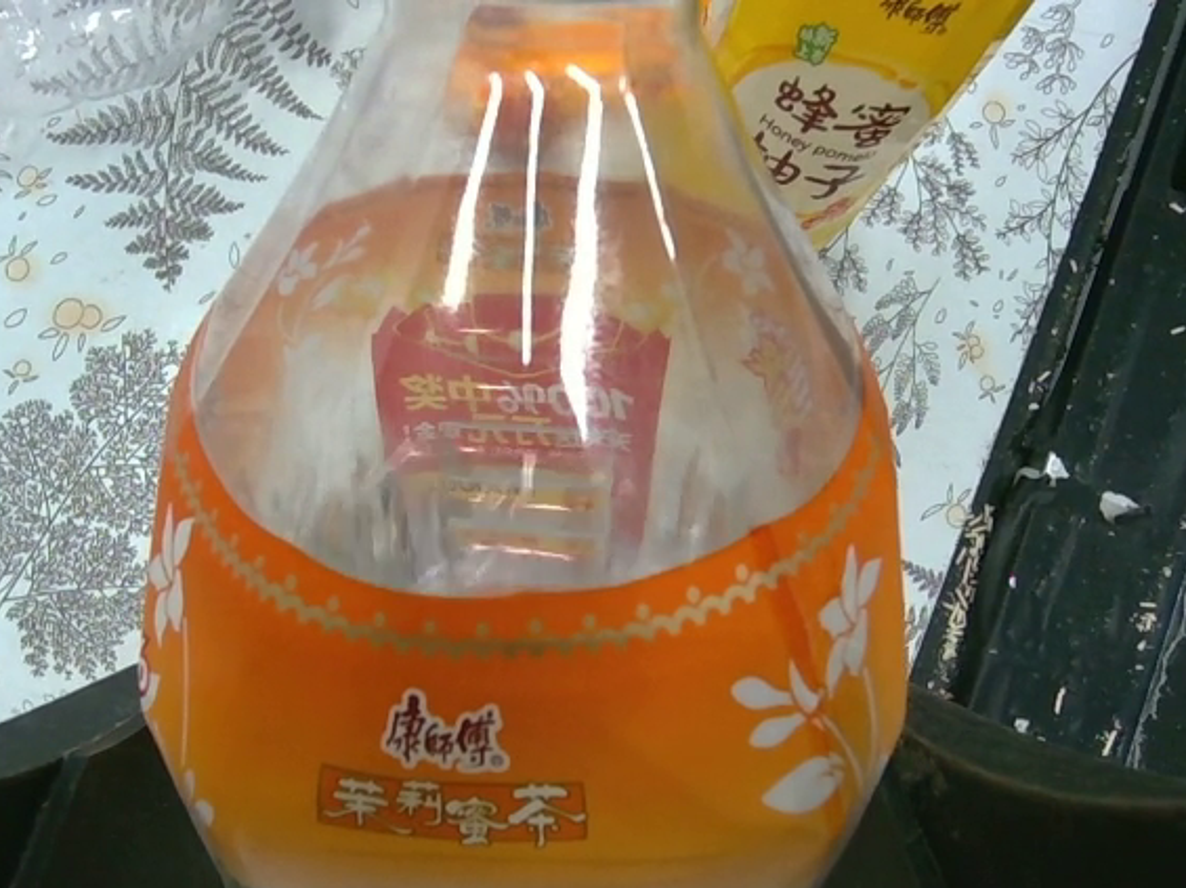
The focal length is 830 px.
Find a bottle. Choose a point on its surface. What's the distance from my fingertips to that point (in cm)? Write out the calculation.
Where the fingertips would meet: pixel (519, 611), depth ≈ 14.9 cm
Bottle: pixel (523, 670), depth ≈ 6.0 cm
Forward = object depth - fingertip depth = 6.0 - 14.9 = -8.9 cm
Right of the fingertips ≈ 0.1 cm
Down from the fingertips ≈ -0.6 cm
Distance = √(forward² + right² + down²) = √((-8.9)² + 0.1² + (-0.6)²) = 8.9 cm
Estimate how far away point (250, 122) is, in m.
0.296
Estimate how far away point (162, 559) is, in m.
0.073
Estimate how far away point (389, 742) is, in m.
0.062
